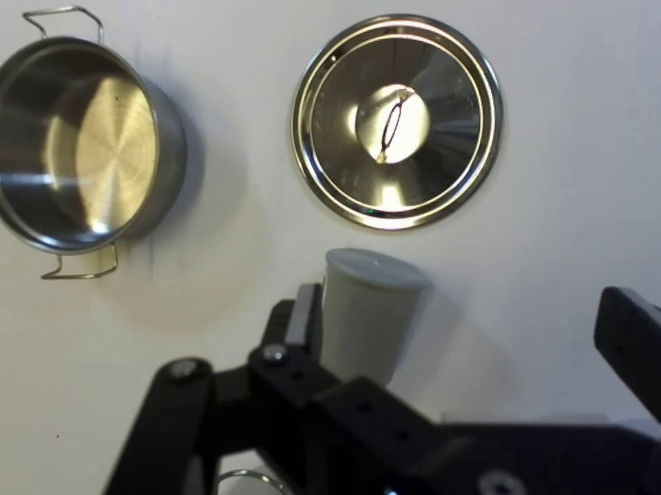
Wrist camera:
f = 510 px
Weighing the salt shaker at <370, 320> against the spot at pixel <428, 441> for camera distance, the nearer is the spot at pixel <428, 441>.
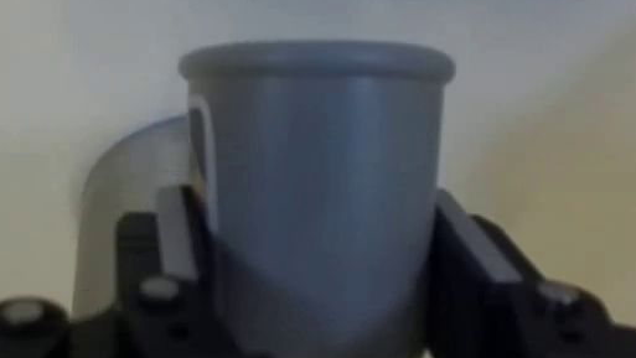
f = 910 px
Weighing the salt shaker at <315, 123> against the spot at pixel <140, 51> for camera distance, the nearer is the salt shaker at <315, 123>.
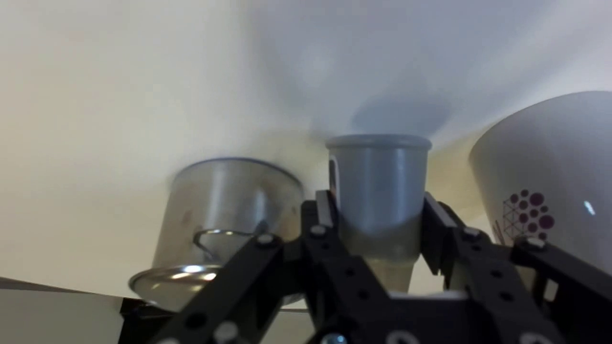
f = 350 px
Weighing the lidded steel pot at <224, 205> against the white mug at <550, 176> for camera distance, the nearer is the white mug.
